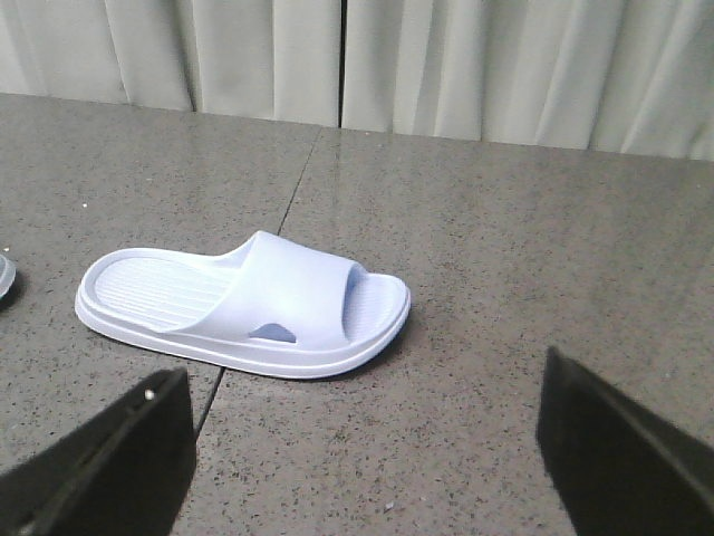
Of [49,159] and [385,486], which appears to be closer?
[385,486]

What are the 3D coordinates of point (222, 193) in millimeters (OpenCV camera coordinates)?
(-137, -64, 575)

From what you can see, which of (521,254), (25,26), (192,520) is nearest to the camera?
(192,520)

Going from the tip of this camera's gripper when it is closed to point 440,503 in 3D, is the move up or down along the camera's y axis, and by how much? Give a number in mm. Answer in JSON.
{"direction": "down", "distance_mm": 104}

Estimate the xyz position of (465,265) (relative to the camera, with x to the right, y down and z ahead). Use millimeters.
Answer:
(101, 9, 493)

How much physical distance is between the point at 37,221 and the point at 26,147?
17.4 cm

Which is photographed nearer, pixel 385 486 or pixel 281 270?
pixel 385 486

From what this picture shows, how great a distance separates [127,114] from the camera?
732mm

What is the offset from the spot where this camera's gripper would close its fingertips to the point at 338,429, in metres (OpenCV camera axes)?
(-0.012, 0.076, 0.224)

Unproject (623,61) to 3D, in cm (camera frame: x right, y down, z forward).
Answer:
(32.5, -23.3, 66.9)

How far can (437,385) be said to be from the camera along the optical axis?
37.4cm

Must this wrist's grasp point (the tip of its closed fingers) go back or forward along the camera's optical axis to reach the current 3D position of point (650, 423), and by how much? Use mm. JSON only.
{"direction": "back", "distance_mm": 31}

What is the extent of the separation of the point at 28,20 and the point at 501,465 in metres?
0.75

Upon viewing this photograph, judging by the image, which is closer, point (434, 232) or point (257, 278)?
point (257, 278)

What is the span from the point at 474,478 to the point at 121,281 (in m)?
0.28

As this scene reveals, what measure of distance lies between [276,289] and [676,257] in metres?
0.39

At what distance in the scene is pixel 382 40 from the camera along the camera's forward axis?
0.67m

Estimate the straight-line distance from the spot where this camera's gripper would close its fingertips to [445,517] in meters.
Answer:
0.22

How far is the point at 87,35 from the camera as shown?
70.6 centimetres

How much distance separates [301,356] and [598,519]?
281 millimetres

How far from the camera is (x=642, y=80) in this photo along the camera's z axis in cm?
67.8

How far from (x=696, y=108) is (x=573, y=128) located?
0.15m

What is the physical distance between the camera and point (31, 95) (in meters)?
0.77

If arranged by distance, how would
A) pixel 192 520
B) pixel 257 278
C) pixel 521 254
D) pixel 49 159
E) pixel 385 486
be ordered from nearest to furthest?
pixel 192 520 → pixel 385 486 → pixel 257 278 → pixel 521 254 → pixel 49 159

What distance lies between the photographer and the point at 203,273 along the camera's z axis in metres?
0.42

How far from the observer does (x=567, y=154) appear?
0.71 meters

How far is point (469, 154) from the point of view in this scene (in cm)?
69.0
